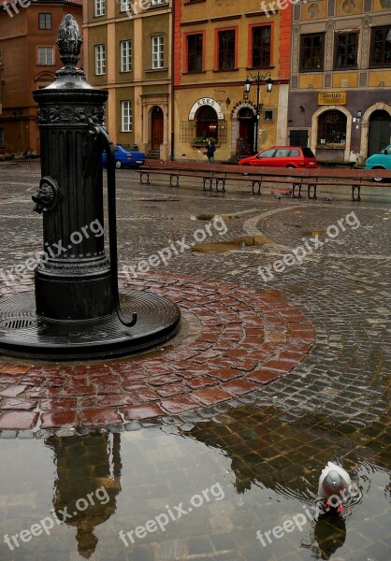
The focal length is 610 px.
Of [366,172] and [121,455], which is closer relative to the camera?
[121,455]

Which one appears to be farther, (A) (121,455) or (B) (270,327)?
(B) (270,327)

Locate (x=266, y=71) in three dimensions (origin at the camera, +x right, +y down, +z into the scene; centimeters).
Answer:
(376, -1114, 3266)

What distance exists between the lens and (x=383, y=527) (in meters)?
3.03

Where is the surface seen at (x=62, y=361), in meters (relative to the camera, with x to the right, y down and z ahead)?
(-1.09, 0.66, 5.02)

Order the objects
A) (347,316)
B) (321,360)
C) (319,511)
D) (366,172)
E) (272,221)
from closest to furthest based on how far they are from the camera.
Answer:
1. (319,511)
2. (321,360)
3. (347,316)
4. (272,221)
5. (366,172)

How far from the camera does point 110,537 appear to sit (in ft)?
9.61

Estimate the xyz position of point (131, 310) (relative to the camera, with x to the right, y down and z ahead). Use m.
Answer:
(-0.64, 0.30, 6.11)

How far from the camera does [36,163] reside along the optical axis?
39.9 meters

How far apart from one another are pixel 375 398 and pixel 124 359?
2022 millimetres

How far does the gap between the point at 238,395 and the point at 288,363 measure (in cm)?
79

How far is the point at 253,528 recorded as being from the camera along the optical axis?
9.85ft

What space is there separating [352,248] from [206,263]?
9.40 feet

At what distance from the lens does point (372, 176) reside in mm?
19688

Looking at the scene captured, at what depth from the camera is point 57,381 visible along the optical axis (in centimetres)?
463

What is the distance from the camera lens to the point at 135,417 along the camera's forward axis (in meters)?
4.10

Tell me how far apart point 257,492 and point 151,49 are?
3730cm

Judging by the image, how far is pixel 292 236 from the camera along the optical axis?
11742mm

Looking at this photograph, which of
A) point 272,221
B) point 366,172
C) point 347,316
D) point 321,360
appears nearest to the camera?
point 321,360

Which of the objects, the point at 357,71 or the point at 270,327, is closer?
the point at 270,327

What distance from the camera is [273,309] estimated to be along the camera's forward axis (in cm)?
659

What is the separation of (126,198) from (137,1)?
943 inches

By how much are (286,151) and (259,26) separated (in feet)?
31.7
